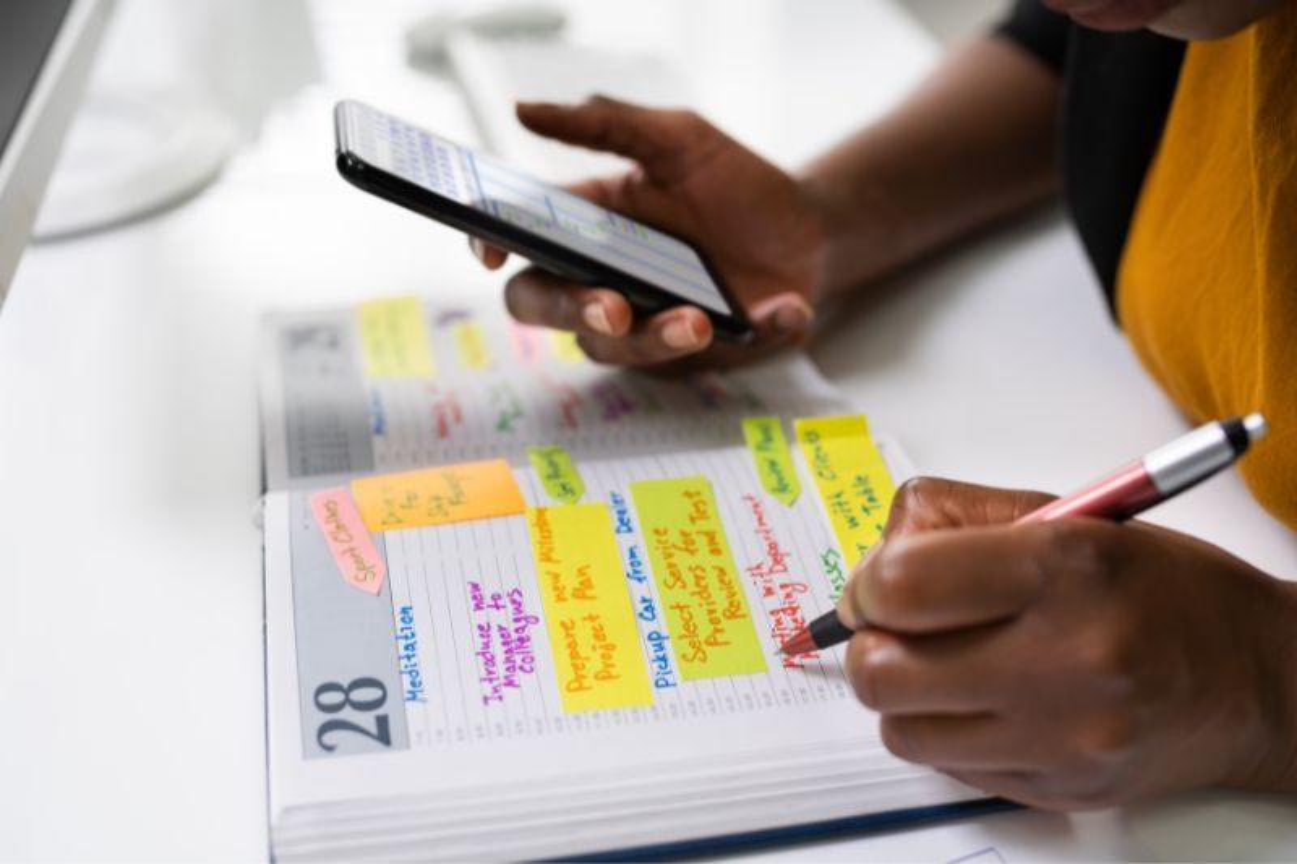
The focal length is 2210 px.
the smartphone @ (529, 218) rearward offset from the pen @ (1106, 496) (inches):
5.5
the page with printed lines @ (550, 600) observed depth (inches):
24.0
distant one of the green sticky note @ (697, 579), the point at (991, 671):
green sticky note @ (697, 579)
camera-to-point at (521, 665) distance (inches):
23.1
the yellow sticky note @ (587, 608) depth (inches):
23.9
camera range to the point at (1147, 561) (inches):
21.3
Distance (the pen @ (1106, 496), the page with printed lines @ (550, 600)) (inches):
6.2
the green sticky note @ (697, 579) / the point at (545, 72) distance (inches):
15.3
